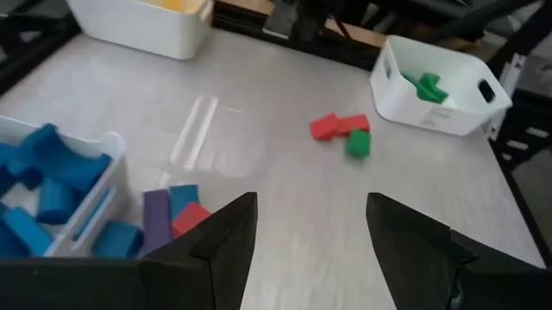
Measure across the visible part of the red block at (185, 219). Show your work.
Real span ≈ 3.2 cm
Edges: (172, 230), (202, 207)
Span in pixels = √((202 − 172)² + (230 − 207)²) = 38 px
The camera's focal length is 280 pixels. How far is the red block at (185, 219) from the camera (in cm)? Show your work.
Depth = focal length × real span ÷ span in pixels = 280 × 3.2 ÷ 38 = 23.6 cm
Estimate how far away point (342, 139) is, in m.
0.423
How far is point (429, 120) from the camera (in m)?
0.460
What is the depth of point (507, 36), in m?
0.502
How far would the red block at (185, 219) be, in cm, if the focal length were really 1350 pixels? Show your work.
Depth = focal length × real span ÷ span in pixels = 1350 × 3.2 ÷ 38 = 113.7 cm
